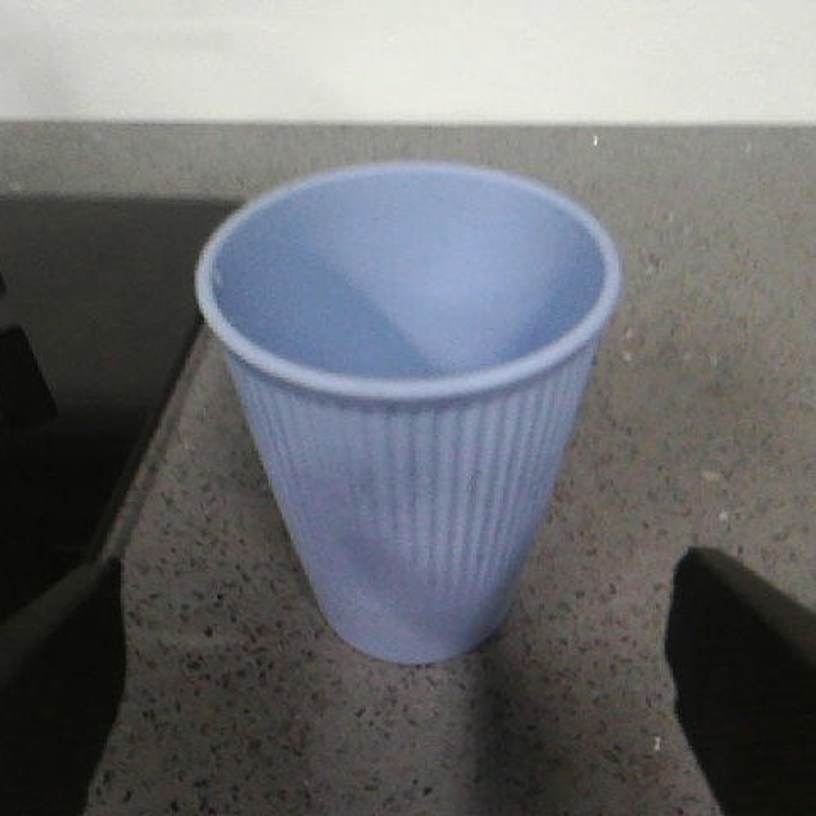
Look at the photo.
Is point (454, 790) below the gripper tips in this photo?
yes
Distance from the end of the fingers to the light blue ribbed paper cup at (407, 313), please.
11.2 cm
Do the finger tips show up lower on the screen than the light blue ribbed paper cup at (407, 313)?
yes
